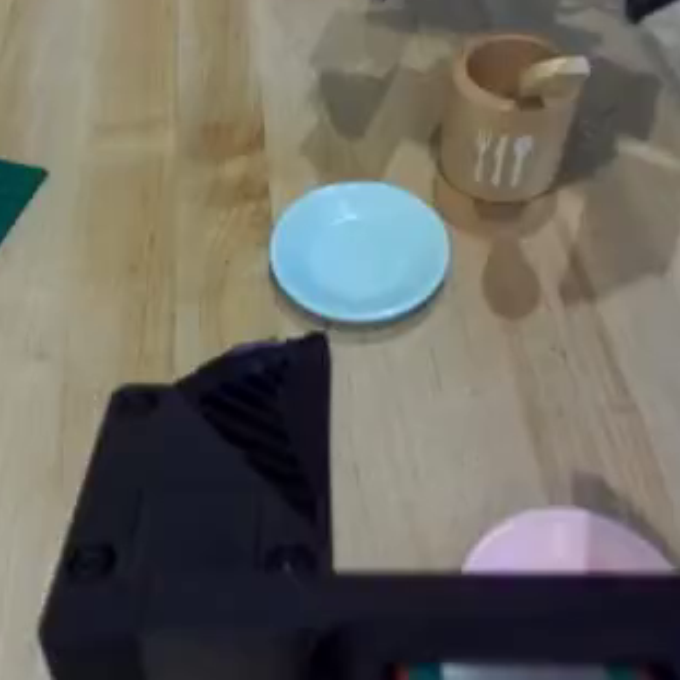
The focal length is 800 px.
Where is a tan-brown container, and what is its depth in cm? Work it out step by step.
Position in the image: (501, 134)
Edge pixels: (494, 199), (524, 36)
Size in pixels = √((524 - 494)² + (199 - 36)²) = 166 px
True size ≈ 7.6 cm
Depth = focal length × true size / size in pixels = 800 × 7.6 / 166 = 36.6 cm
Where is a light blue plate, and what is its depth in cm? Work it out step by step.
Position in the image: (361, 243)
Edge pixels: (270, 252), (449, 252)
Size in pixels = 449 - 270 = 179 px
True size ≈ 7.9 cm
Depth = focal length × true size / size in pixels = 800 × 7.9 / 179 = 35.3 cm
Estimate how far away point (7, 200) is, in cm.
38.7
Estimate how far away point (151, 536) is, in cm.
10.8
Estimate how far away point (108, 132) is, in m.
0.42
